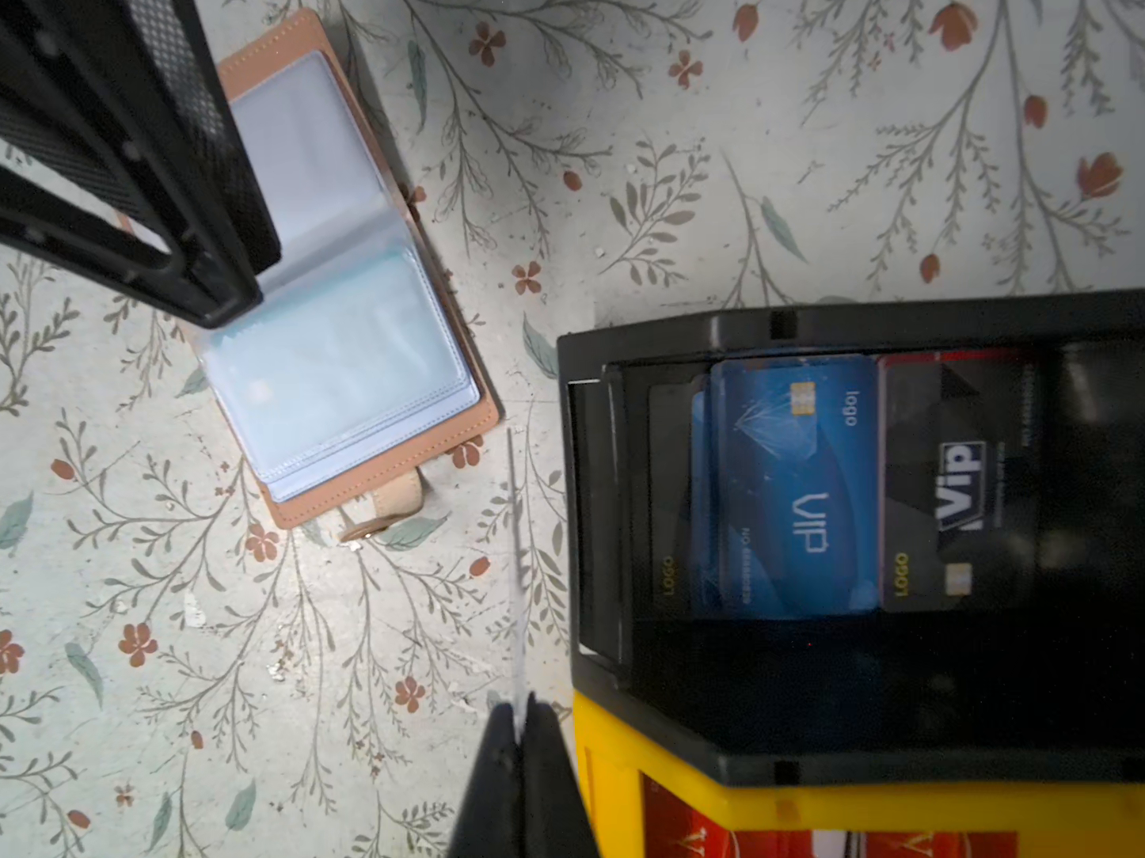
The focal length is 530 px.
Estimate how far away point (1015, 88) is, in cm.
19.5
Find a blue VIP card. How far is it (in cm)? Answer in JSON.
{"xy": [793, 408], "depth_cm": 19.3}
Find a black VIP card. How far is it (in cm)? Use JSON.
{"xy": [956, 398], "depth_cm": 18.9}
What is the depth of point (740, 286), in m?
0.208
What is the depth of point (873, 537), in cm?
19.5
